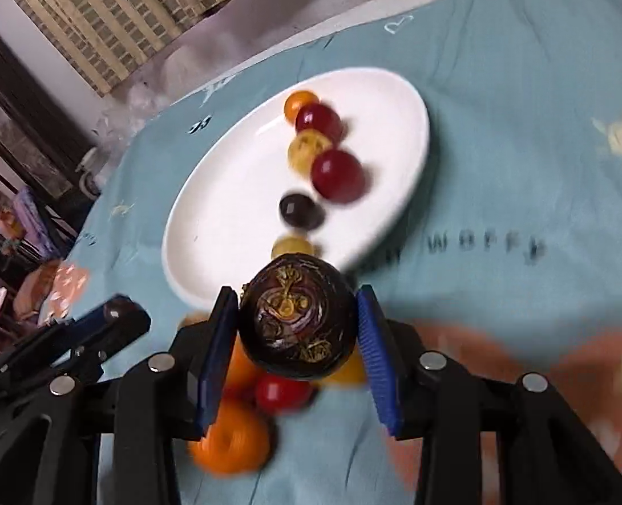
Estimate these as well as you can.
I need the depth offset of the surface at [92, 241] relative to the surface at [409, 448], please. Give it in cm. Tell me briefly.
The difference in camera distance, the surface at [92, 241] minus the surface at [409, 448], is 35 cm.
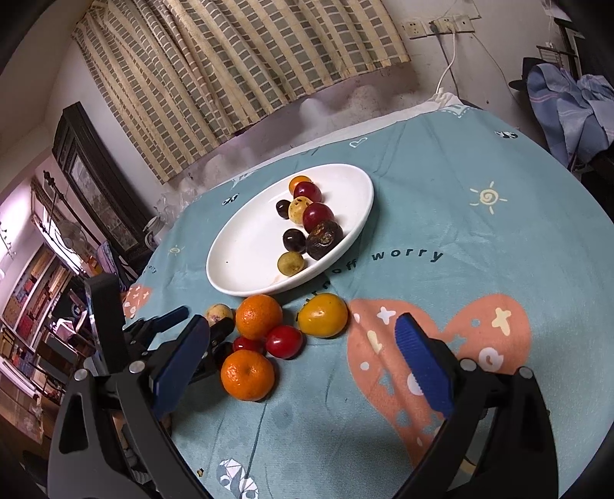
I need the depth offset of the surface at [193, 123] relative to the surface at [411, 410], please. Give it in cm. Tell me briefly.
The difference in camera distance, the surface at [193, 123] minus the surface at [411, 410], is 78 cm.
